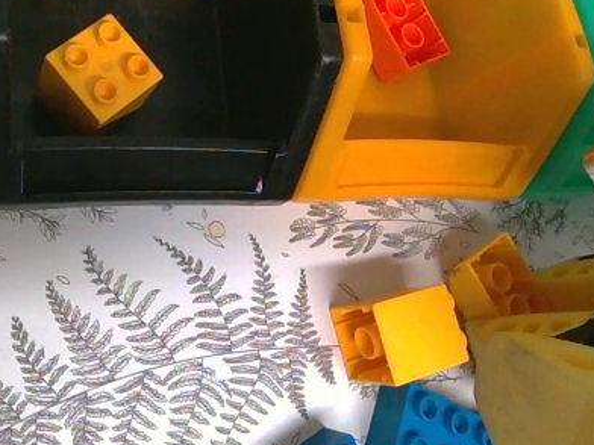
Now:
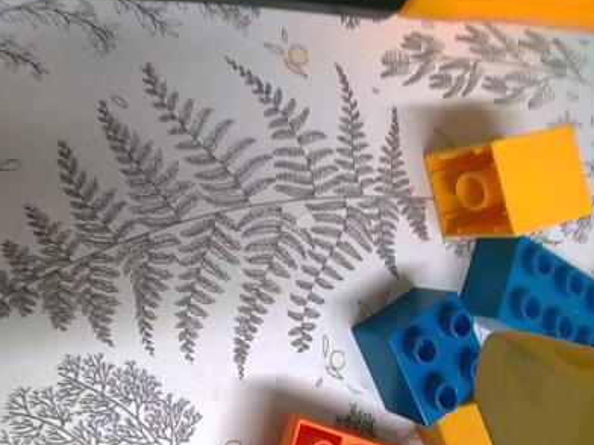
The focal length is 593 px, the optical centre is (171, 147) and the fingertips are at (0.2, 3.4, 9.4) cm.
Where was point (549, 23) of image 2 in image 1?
[424, 196]
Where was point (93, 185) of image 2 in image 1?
[40, 352]
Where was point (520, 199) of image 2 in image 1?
[399, 352]
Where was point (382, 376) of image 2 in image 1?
out of view
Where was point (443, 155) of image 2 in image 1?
[343, 309]
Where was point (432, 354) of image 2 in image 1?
out of view
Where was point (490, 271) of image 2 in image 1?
[389, 412]
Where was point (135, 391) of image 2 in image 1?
out of view
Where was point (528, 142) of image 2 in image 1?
[405, 302]
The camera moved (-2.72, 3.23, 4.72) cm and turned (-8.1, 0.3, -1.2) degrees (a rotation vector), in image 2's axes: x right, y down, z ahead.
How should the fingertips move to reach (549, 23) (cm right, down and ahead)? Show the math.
Same point in image 1: (424, 196)
Lens distortion: small
Corrected for the turn = (424, 196) rotated by (8.1, -0.3, 1.2) degrees = (420, 117)
Shift in x = 420 - 549 = -129 px
Pixels from centre = 420 - 171 = 249 px
Depth = (focal length · move right - pixels from centre · move ahead) / shift = (593 · (-2.72) - 249 · 4.72) / (-129) = (-1612.96 - 1175.28) / (-129) = -2788.24 / (-129) = 21.6 cm
Right of the camera ≈ 13.9 cm
Down from the camera ≈ -4.6 cm
From the fingertips = (right, down, depth) - fingertips = (13.9, -4.6, 21.6) - (0.2, 3.4, 9.4) = (13.7, -8.0, 12.2) cm
Would closing now pinch that exact spot? no
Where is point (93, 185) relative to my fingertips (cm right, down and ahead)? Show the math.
Same point in image 1: (40, 352)
Lens distortion: small
Corrected for the turn = (40, 352) rotated by (8.1, -0.3, 1.2) degrees = (38, 259)
Shift in y = 259 - 185 = 74 px
Pixels from centre = 259 - 147 = 112 px
Depth = (focal length · move down - pixels from centre · move ahead) / shift = (593 · 3.23 - 112 · 4.72) / 74 = (1915.39 - 528.64) / 74 = 1386.75 / 74 = 18.7 cm
Right of the camera = (x - centre x) · depth / focal length = (93 - 171) · 18.7 / 593 = -2.5 cm
Down from the camera = (y - centre y) · depth / focal length = (185 - 147) · 18.7 / 593 = 1.2 cm
From the fingertips = (right, down, depth) - fingertips = (-2.5, 1.2, 18.7) - (0.2, 3.4, 9.4) = (-2.7, -2.2, 9.3) cm
Would closing now pinch that exact spot? no
